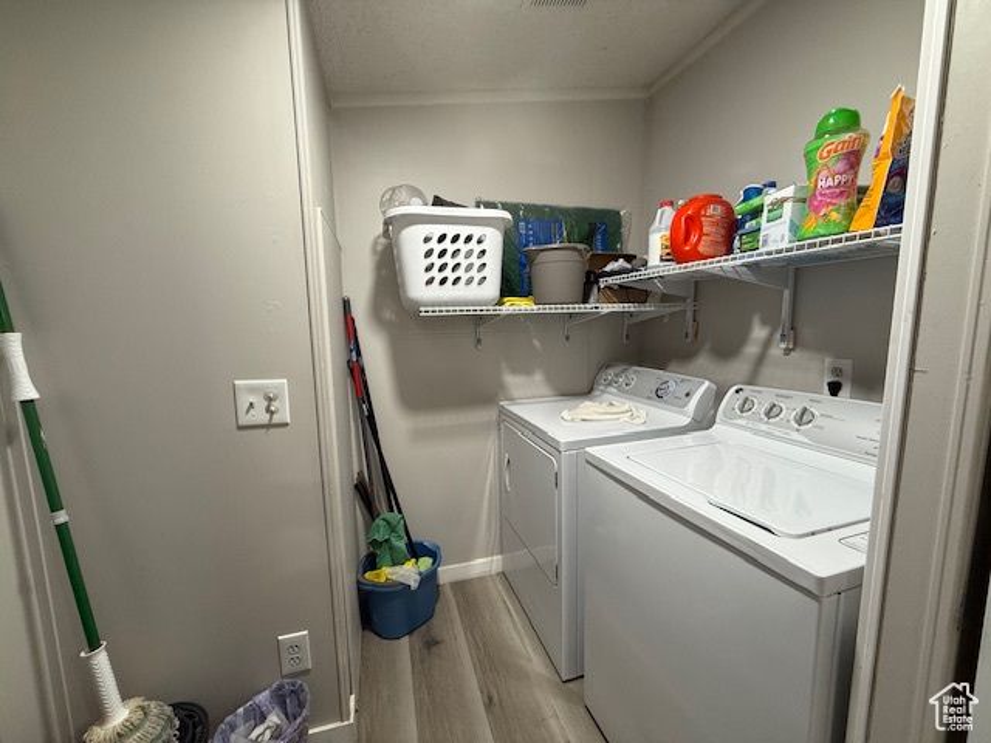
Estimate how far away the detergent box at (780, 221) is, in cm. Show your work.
Endpoints: (787, 186), (779, 247)
True size ≈ 16.9 cm
Size in the image = √((787 − 779)² + (247 − 186)²) = 62 px
Focal length ≈ 400 px
Depth = focal length × true size / size in the image = 400 × 16.9 / 62 = 109.0 cm
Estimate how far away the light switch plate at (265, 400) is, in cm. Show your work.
Endpoints: (234, 403), (289, 403)
True size ≈ 15.5 cm
Size in the image = 289 − 234 = 55 px
Depth = focal length × true size / size in the image = 400 × 15.5 / 55 = 112.7 cm
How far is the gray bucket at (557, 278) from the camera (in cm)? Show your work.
Endpoints: (524, 251), (590, 251)
True size ≈ 29.5 cm
Size in the image = 590 − 524 = 66 px
Depth = focal length × true size / size in the image = 400 × 29.5 / 66 = 178.8 cm
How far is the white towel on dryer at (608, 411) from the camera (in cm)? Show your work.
Endpoints: (562, 411), (646, 414)
True size ≈ 35.3 cm
Size in the image = √((646 − 562)² + (414 − 411)²) = 84 px
Depth = focal length × true size / size in the image = 400 × 35.3 / 84 = 168.1 cm
